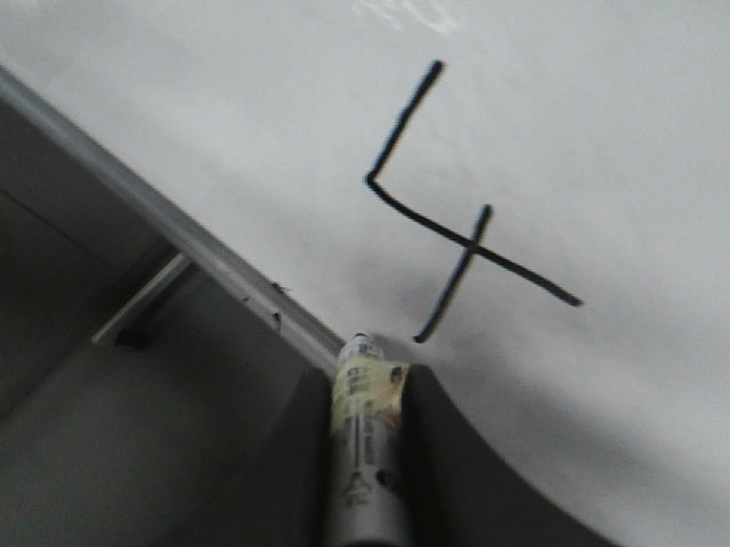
The spot at (330,259) appears at a camera distance of 226 millimeters.
The distance separating the spot at (461,509) and the spot at (330,259) is roughly 164 millimeters.
Of the spot at (396,82) and the spot at (537,503), the one nearer the lens is the spot at (537,503).
The photo places the spot at (461,509) at a depth of 67 millimeters.
From the camera's viewpoint, the closer of the spot at (104,166) and the spot at (578,60) is the spot at (578,60).
Along the camera's viewing axis, the spot at (619,241) is 158 millimeters out.
